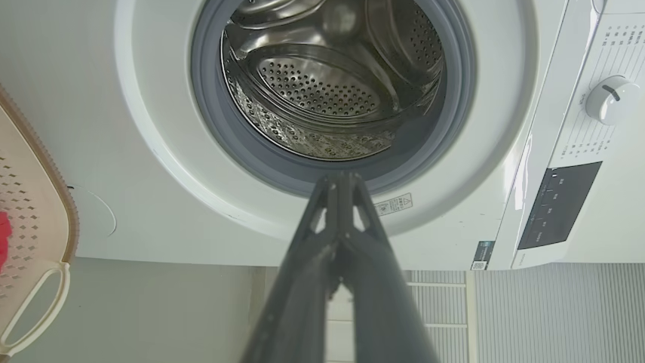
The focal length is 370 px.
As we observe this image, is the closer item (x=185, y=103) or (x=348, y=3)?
(x=185, y=103)

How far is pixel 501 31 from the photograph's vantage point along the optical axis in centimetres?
39.2

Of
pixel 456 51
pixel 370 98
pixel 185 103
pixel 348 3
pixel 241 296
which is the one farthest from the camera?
pixel 241 296

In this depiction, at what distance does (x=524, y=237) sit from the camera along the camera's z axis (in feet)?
1.82

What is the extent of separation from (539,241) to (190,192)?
53.4 centimetres

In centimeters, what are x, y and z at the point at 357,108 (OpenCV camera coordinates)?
(8.1, -17.4, 87.7)

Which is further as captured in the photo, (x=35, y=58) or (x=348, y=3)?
(x=348, y=3)

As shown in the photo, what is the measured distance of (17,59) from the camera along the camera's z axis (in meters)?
0.45

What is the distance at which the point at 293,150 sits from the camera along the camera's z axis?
0.57 m

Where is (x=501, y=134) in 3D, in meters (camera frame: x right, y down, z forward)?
(0.229, -0.060, 0.463)

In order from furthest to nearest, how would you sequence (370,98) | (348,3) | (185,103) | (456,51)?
(370,98) → (348,3) → (185,103) → (456,51)

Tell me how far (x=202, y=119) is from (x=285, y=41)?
38.7 centimetres

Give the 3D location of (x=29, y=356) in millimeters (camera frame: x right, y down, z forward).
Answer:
(-469, 280, 617)

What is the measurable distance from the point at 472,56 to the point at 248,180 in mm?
345

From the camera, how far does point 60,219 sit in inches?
19.60

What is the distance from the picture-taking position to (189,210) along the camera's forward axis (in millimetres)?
571

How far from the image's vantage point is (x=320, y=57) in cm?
81.2

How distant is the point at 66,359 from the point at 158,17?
0.65 metres

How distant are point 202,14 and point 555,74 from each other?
40.8cm

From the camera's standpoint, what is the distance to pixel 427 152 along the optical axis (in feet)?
1.62

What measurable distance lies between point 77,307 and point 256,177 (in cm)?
46.8

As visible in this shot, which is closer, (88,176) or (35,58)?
(35,58)

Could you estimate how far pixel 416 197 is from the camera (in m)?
0.54
